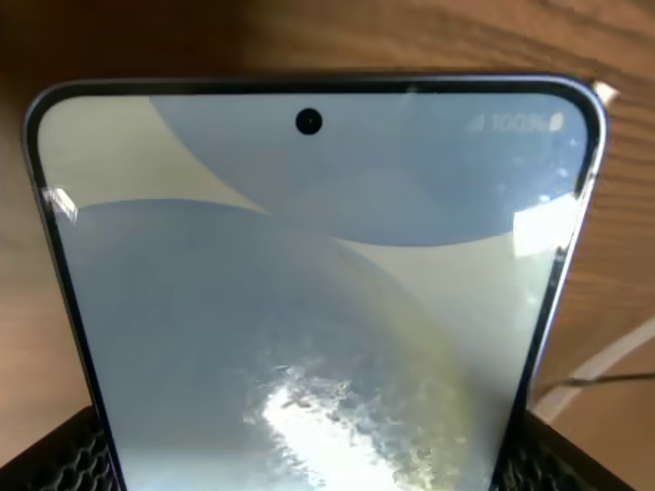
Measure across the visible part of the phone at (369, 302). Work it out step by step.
Real span ~ 7.6 cm
Edges: (65, 302), (556, 302)
Apparent span = 556 - 65 = 491 px
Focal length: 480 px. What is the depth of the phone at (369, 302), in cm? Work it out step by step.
Depth = focal length * real span / apparent span = 480 * 7.6 / 491 = 7.4 cm
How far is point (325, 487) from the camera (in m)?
0.091
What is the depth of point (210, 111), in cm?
6.2
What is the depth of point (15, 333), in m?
0.132
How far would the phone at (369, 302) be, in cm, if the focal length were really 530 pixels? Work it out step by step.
Depth = focal length * real span / apparent span = 530 * 7.6 / 491 = 8.2 cm
